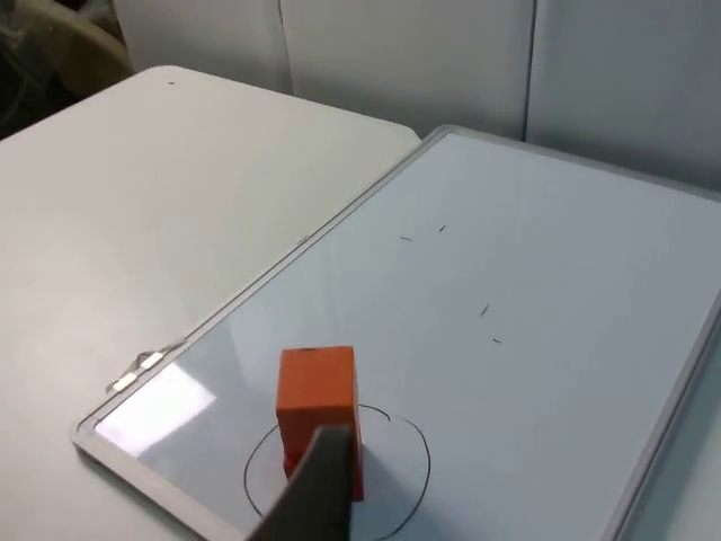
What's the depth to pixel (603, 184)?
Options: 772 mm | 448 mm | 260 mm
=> 772 mm
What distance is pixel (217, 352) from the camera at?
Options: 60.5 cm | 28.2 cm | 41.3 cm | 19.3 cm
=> 60.5 cm
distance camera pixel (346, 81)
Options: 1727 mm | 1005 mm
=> 1005 mm
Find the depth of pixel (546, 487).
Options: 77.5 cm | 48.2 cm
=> 48.2 cm
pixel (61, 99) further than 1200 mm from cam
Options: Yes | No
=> Yes
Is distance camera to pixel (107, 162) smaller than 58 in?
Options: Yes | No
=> Yes
